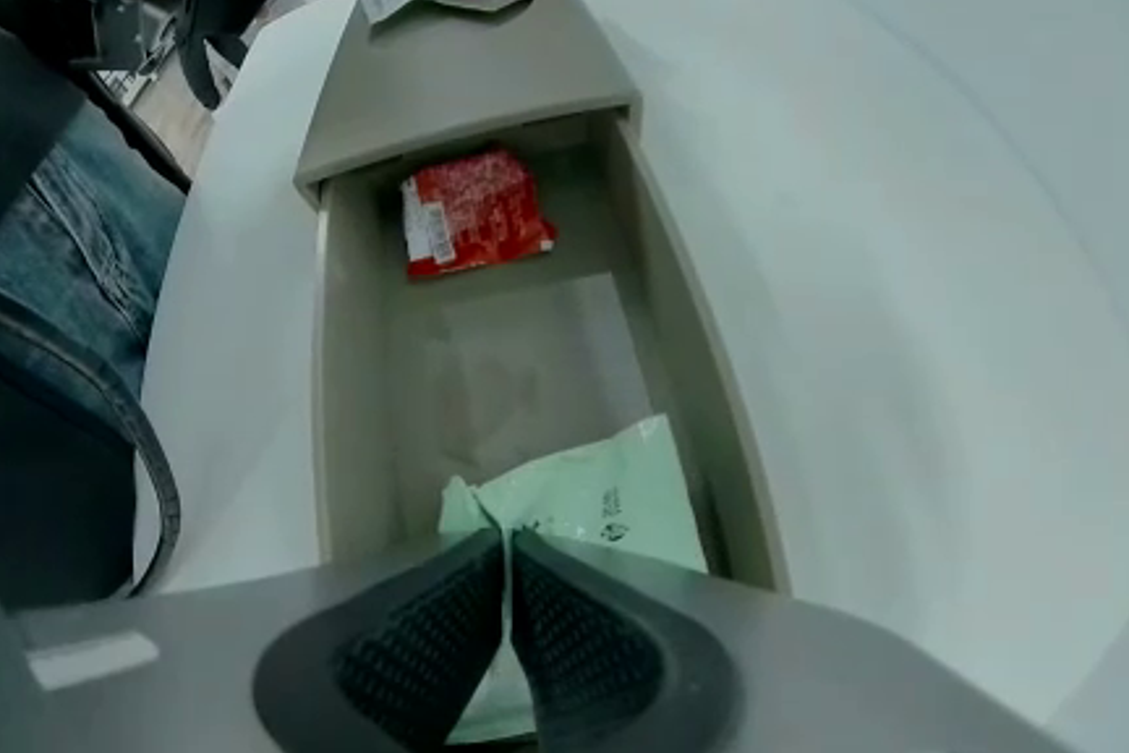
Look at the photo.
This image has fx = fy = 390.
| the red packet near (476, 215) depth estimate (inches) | 6.1 |
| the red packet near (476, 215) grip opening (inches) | 2.2 |
